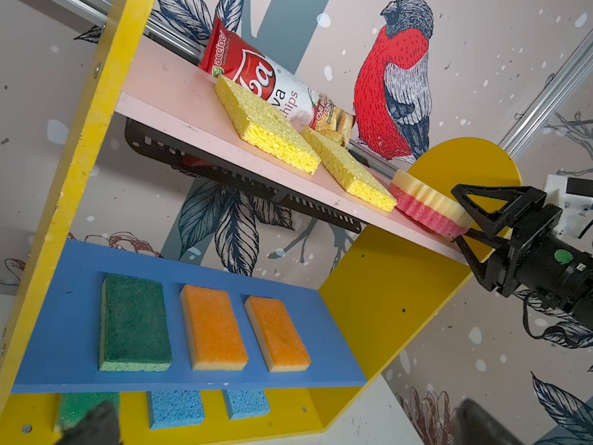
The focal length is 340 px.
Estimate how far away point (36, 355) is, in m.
0.321
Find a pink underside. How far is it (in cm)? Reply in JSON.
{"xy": [415, 208], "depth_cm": 39.4}
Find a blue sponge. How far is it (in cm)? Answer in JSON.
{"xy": [174, 405], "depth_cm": 48.4}
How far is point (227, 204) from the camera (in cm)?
64.2
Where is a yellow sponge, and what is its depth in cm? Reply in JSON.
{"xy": [264, 129], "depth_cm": 26.7}
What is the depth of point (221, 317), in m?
0.469
